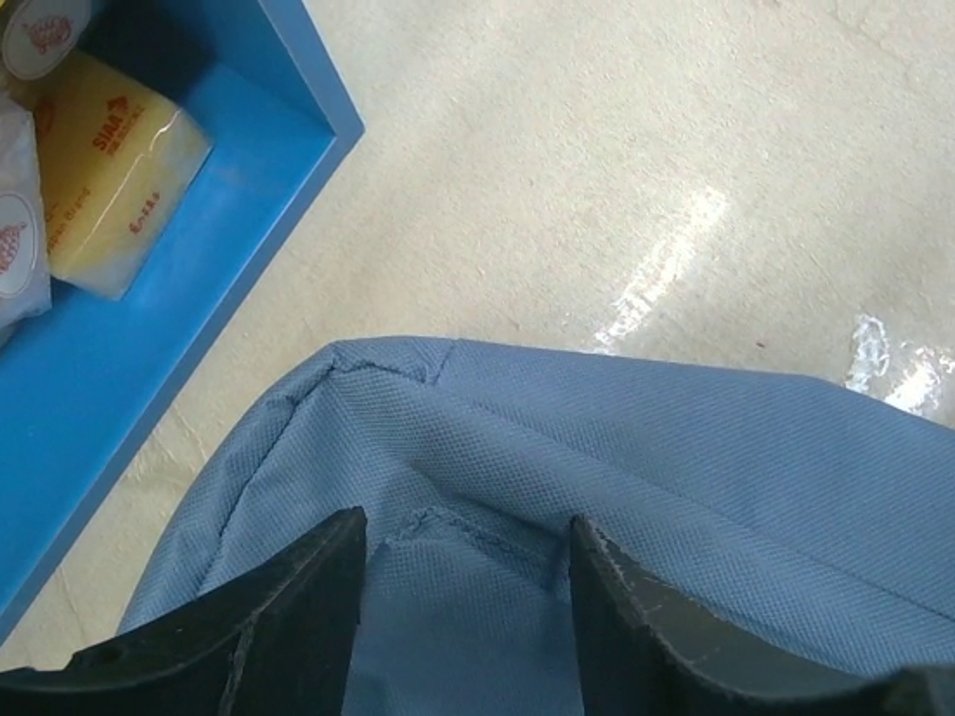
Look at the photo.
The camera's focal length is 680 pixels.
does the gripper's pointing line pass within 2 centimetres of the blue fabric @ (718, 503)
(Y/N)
N
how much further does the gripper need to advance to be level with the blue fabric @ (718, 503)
Still 0.5 inches.
